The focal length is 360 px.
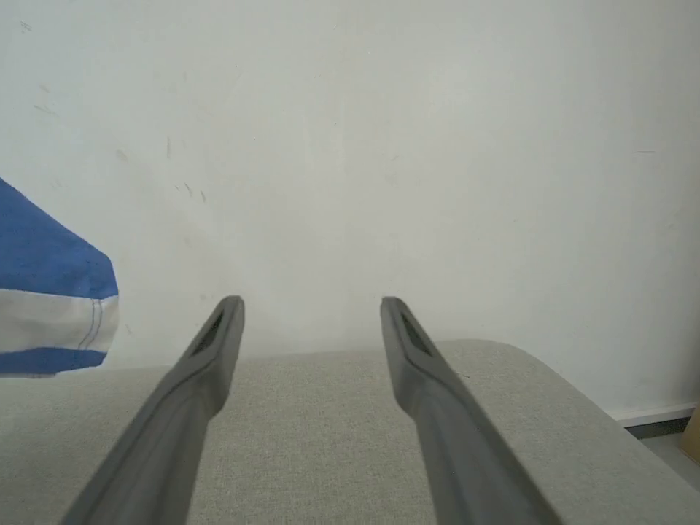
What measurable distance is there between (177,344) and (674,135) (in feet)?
2.721

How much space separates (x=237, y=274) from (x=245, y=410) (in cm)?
23.3

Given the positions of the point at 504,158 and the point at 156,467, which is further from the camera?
the point at 504,158

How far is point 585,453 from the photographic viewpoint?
0.314 meters

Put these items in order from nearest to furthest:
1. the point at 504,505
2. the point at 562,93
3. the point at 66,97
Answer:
the point at 504,505 → the point at 66,97 → the point at 562,93

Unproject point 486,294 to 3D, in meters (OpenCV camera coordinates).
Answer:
(0.219, 0.053, 0.608)

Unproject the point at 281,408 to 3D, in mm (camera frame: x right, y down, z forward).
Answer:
(-68, 143, 345)

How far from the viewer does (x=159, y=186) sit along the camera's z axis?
46.5 cm

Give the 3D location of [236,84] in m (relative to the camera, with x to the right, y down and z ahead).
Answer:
(-0.144, -0.225, 0.442)

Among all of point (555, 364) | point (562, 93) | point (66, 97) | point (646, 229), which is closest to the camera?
point (66, 97)

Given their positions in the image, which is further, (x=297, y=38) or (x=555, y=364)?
(x=555, y=364)

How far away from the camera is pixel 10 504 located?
23.1 cm

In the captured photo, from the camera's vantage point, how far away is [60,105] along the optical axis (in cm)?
41.3

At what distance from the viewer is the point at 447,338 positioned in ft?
2.041

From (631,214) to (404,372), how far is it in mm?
685

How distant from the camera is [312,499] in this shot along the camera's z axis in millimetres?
253

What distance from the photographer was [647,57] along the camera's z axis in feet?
1.723

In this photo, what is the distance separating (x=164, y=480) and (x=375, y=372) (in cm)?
37.3

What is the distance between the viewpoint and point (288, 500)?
0.252 m

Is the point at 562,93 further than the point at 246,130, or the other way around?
the point at 562,93

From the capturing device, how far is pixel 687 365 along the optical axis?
74.0 centimetres

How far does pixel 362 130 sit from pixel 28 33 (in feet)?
1.404

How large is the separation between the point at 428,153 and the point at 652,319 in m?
0.534
